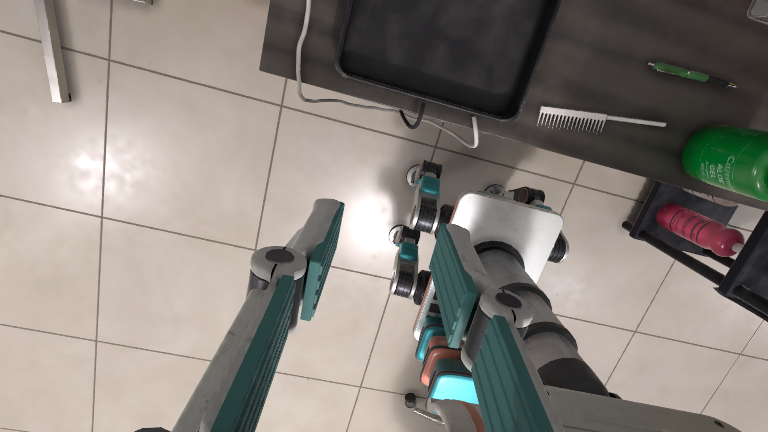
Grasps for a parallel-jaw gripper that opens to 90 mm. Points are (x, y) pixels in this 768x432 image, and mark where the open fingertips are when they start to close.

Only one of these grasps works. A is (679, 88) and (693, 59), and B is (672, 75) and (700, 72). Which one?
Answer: A

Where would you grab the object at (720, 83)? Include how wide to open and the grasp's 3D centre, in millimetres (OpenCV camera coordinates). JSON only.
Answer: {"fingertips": [[686, 87], [697, 62]], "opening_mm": 34, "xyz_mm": [428, -196, 562]}

